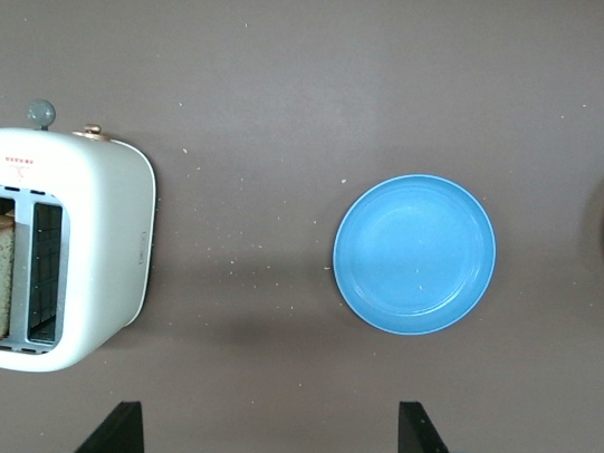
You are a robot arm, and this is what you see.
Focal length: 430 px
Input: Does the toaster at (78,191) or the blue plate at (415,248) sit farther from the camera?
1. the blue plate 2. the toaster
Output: 1
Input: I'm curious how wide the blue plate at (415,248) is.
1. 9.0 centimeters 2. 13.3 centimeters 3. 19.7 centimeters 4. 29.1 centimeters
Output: 3
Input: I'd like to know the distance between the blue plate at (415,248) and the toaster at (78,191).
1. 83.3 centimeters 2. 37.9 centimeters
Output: 2
